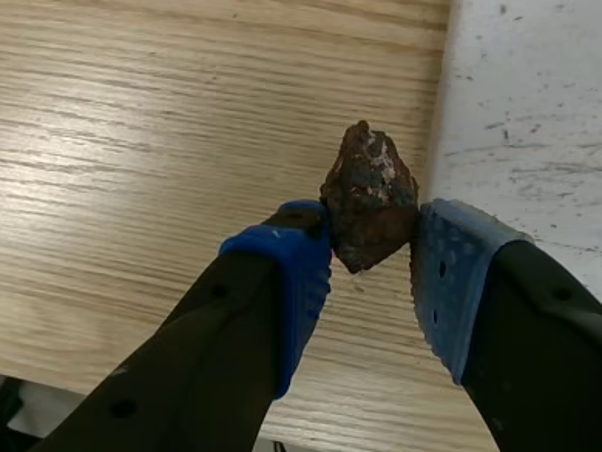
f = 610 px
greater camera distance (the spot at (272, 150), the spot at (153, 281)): The spot at (153, 281)
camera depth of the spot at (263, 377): 11 cm
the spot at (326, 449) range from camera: 18 cm
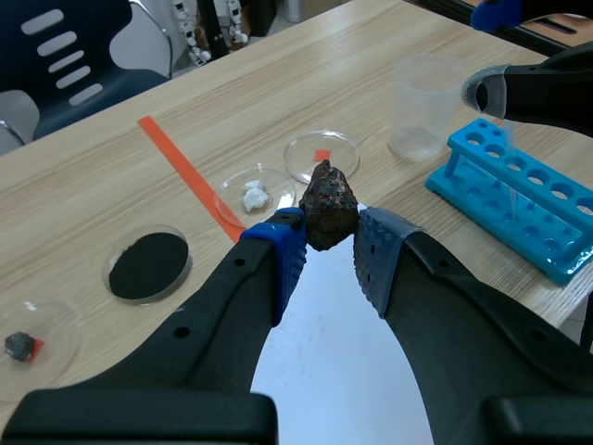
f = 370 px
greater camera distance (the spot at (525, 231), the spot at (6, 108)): The spot at (6, 108)
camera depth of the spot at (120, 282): 35 cm
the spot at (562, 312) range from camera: 31 cm
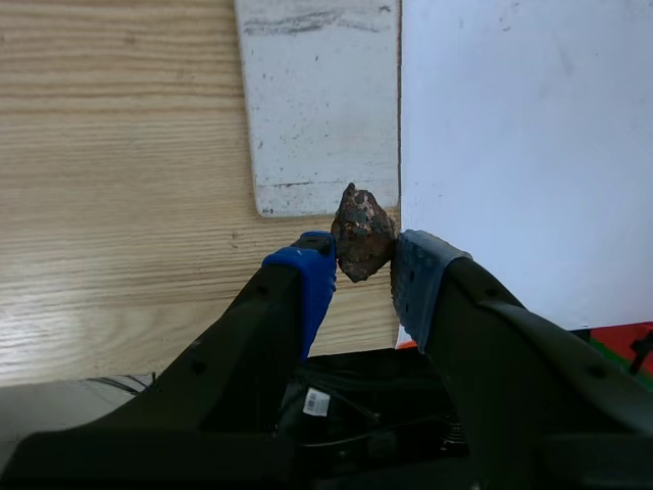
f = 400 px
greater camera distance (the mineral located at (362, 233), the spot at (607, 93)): The spot at (607, 93)
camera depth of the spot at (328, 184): 17 cm
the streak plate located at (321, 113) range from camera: 16 cm
